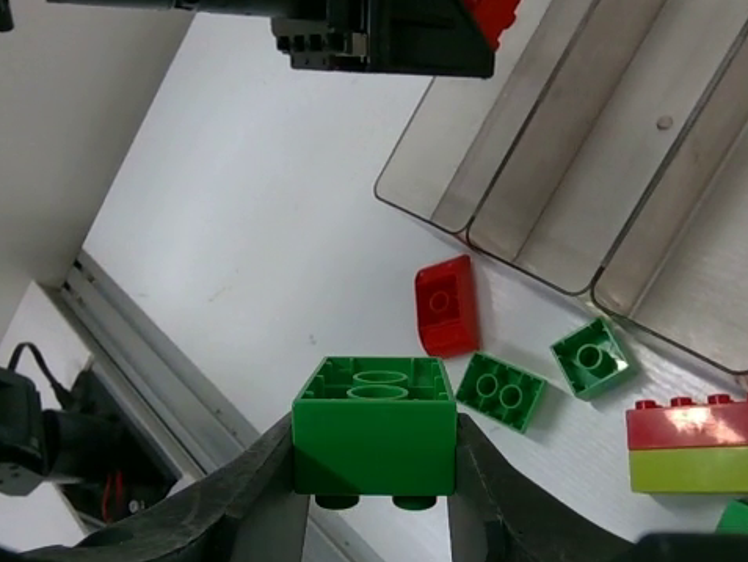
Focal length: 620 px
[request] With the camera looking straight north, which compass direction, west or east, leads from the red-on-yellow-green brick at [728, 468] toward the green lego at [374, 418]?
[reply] West.
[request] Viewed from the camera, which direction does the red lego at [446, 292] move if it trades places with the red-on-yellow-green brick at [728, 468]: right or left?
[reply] Right.
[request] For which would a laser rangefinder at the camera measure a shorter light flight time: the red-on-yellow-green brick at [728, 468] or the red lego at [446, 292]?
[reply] The red-on-yellow-green brick.
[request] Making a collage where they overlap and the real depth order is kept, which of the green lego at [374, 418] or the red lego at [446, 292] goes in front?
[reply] The green lego.
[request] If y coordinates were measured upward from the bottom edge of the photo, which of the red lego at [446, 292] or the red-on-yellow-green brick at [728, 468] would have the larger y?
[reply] The red lego.
